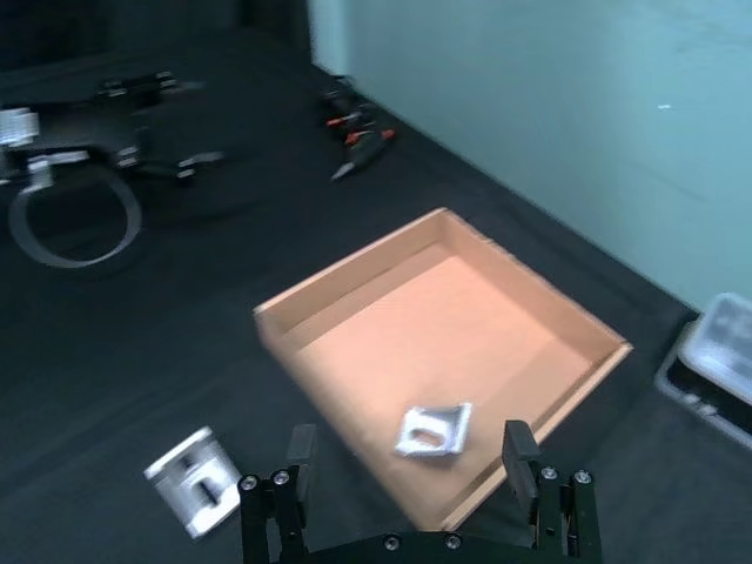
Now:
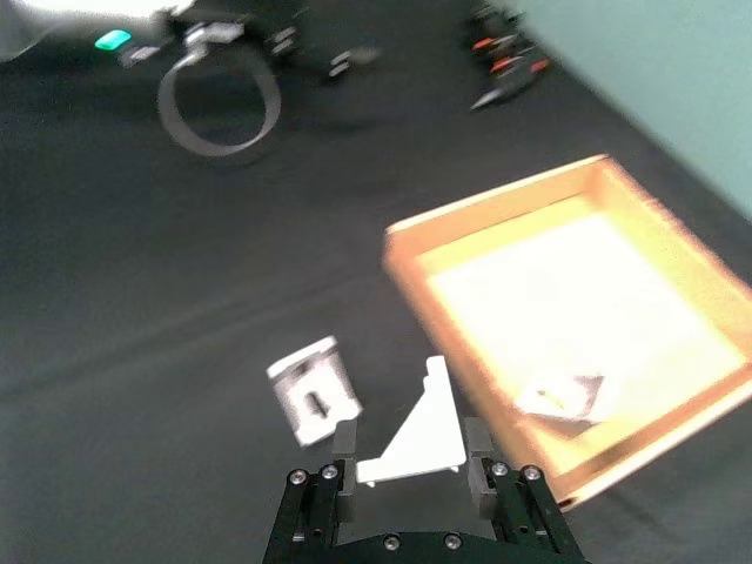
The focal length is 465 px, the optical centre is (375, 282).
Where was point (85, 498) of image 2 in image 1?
out of view
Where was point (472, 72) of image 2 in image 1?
[328, 147]
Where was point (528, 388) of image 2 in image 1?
[403, 431]
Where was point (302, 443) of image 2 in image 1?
[195, 534]
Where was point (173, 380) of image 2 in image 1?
[54, 504]
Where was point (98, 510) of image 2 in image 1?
out of view
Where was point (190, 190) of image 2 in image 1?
[62, 305]
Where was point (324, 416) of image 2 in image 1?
[216, 503]
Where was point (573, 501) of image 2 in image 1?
[448, 526]
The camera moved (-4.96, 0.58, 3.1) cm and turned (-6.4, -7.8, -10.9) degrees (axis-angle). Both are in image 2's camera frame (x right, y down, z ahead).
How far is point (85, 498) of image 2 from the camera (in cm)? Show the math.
In image 1: out of view, so can't triangulate
Depth ≈ 24.6 cm
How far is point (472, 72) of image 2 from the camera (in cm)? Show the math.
In image 1: (328, 147)
Lens distortion: small
With the camera's turn undone = (328, 147) rotated by (6.4, 7.8, 10.9) degrees = (423, 88)
Disparity in x = 423 - 472 = -49 px
Pixels from centre = 423 - 375 = 48 px
Depth = (focal length · move right - pixels from centre · move ahead) / disparity = (465 · (-4.96) - 48 · 3.1) / (-49) = (-2306.4 - 148.8) / (-49) = -2455.2 / (-49) = 50.1 cm
